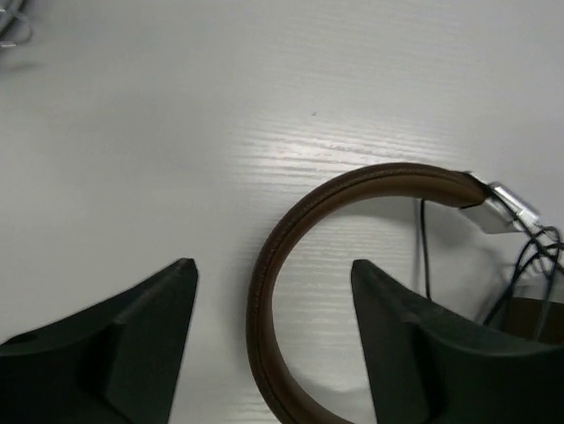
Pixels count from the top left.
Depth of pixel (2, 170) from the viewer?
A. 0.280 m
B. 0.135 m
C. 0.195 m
C.

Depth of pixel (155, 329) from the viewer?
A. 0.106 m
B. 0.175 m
A.

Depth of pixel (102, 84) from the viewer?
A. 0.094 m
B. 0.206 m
B.

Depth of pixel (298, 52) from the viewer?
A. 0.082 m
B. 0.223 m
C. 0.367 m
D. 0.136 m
B.

